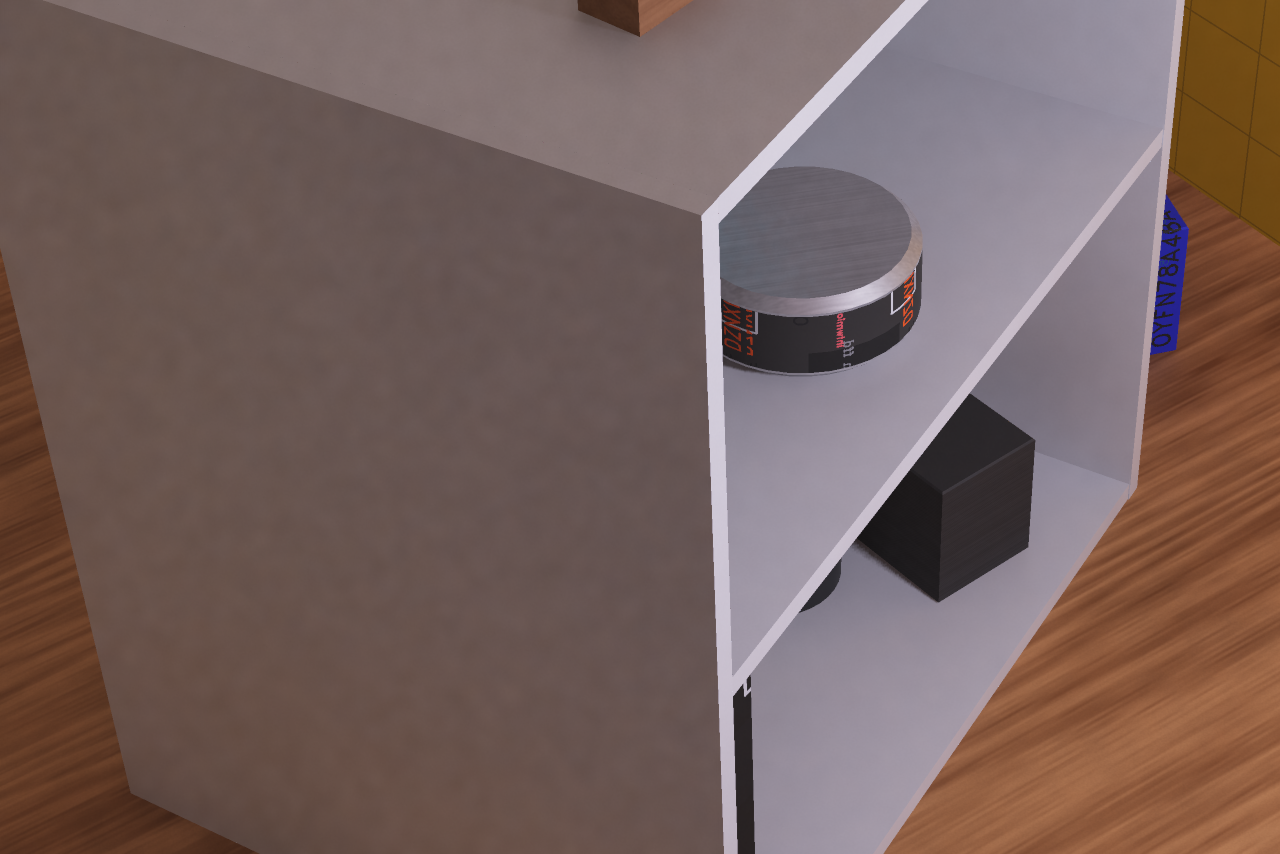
Say the depth of the point at x=233, y=714. I need it in metres. Roughly is fine. Answer: 1.04
Which has the larger distance to the camera, the box at x=959, y=503 or the can at x=817, y=273? Answer: box
What's the z-distance of the point at x=470, y=478 from the camera (metres)? Roughly is fine. Answer: 0.88
How much distance separates the camera from the point at x=1191, y=264 (metres)? Roughly is fine. Answer: 1.35
Distance from camera to the point at x=761, y=831: does it exceed 0.83 m? Yes or no? Answer: Yes.
does the point at x=366, y=443 sit further than 0.7 m away from the lens
Yes or no? Answer: Yes.
How far off is the can at x=817, y=273 from the point at x=366, y=443 (metres)? Roughly is fine. Answer: 0.18
